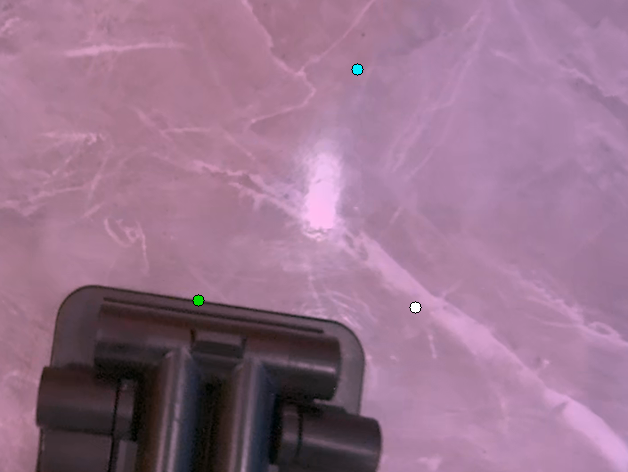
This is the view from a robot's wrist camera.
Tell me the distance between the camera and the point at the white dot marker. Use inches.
roughly 6.1 inches

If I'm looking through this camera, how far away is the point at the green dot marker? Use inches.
roughly 5.6 inches

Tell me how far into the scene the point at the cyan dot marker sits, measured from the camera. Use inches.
roughly 6.2 inches

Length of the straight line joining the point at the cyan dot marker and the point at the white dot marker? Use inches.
roughly 2.2 inches

